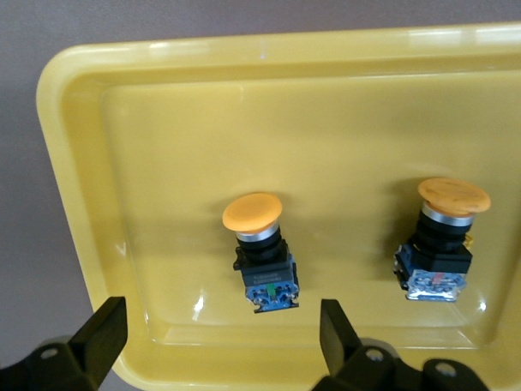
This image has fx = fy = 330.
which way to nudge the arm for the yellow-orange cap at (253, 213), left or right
Right for the yellow-orange cap at (253, 213).
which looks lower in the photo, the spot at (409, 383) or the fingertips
The spot at (409, 383) is lower in the photo.
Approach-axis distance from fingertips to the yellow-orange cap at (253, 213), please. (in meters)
It's 0.050 m.
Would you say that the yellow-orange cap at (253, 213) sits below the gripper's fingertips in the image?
Nope.
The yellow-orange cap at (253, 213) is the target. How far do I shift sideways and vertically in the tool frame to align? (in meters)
It's 0.014 m right and 0.037 m up.
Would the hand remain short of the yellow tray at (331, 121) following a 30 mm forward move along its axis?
yep
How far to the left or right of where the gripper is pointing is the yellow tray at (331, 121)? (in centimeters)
That's 6.3 cm right.
